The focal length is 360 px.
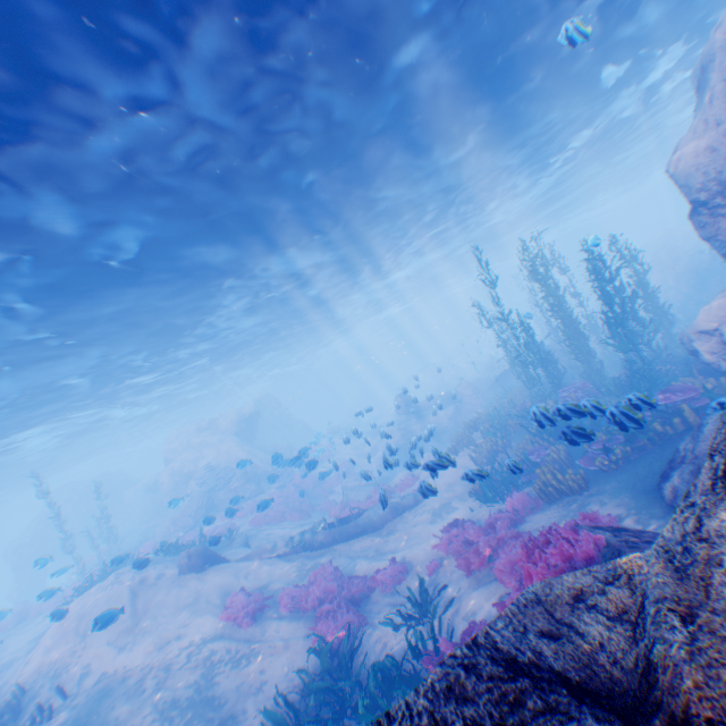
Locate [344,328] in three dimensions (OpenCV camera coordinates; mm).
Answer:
(-2383, -4405, 46219)

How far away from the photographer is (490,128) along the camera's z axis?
50.3ft

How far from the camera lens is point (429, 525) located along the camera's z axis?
13000 mm

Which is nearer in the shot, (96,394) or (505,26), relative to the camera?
(505,26)

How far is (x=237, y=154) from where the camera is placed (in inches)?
394

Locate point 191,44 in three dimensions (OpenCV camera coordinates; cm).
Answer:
(-324, -600, 685)

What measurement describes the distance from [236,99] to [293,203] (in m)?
5.24

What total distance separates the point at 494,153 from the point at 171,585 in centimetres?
2345

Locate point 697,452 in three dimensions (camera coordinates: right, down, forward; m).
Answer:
(6.37, 1.70, 6.92)

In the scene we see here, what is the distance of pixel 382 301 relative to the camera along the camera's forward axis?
135 feet

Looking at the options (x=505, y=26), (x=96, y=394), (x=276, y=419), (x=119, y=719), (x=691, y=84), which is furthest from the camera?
(x=276, y=419)

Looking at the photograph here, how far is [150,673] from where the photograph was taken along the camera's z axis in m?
10.1

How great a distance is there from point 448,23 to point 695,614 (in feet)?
40.3

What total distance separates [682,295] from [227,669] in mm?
31557

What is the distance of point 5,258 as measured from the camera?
31.4ft

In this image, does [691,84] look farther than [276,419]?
No

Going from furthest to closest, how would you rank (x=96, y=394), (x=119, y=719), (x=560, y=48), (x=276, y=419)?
(x=276, y=419) → (x=96, y=394) → (x=560, y=48) → (x=119, y=719)

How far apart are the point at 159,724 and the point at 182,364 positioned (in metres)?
22.0

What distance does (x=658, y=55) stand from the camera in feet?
53.2

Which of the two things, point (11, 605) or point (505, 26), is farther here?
point (11, 605)

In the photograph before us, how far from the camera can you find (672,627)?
2.04m

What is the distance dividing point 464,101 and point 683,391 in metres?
11.4

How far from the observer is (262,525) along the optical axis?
751 inches
